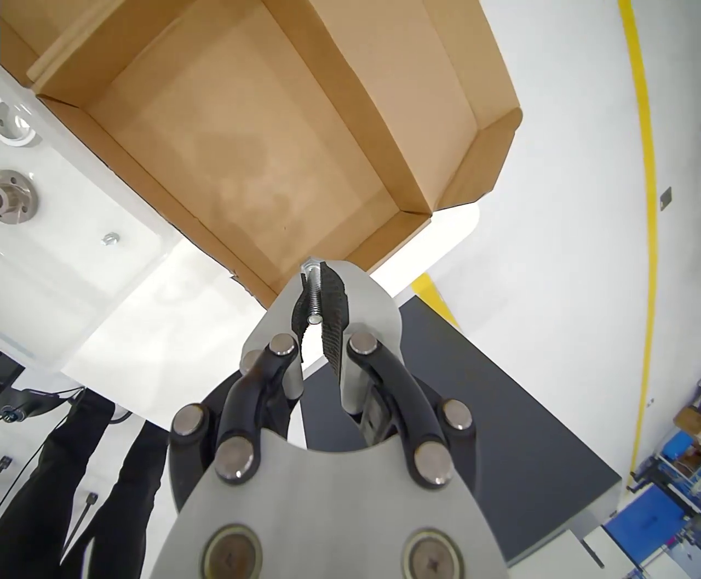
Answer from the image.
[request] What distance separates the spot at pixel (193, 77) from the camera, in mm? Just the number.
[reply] 254
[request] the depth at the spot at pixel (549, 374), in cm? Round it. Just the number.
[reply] 183
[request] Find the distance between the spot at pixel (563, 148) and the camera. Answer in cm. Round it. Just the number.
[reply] 115
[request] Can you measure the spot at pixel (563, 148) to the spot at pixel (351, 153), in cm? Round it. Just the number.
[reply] 141
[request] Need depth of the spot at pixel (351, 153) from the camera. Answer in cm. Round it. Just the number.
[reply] 32
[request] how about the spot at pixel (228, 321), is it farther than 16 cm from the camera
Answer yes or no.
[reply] yes
